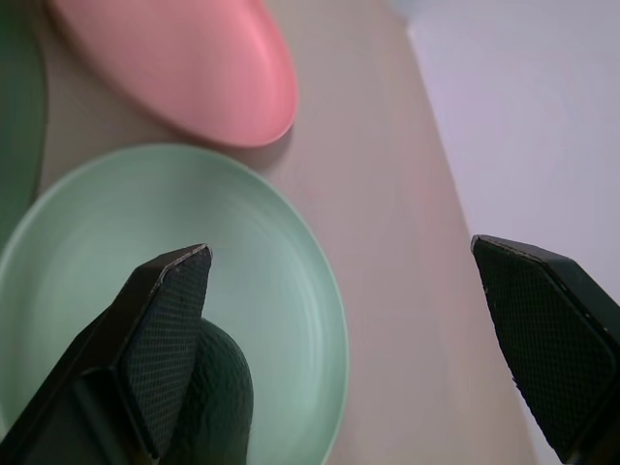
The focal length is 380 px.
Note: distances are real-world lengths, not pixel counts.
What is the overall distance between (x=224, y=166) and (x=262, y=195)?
3.3 cm

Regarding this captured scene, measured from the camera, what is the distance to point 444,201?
537mm

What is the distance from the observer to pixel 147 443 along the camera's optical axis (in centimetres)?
6.5

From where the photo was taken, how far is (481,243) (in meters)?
0.096

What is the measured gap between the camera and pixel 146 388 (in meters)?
0.063

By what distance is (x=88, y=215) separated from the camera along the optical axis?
6.69 inches

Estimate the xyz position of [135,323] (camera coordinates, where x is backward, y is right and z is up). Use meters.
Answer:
(-0.062, -0.028, -0.015)

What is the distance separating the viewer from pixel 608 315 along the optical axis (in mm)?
62

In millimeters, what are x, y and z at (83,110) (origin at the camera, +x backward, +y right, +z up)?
(-193, -113, 62)

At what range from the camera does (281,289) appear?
25.0cm

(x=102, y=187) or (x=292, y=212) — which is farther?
(x=292, y=212)

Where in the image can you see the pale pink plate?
(183, 68)

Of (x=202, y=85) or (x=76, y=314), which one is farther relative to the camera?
(x=202, y=85)

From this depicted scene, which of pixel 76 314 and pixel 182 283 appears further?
pixel 76 314

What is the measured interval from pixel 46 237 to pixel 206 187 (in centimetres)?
9.2

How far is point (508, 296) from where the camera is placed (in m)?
0.085

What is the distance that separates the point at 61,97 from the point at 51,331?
0.116 m
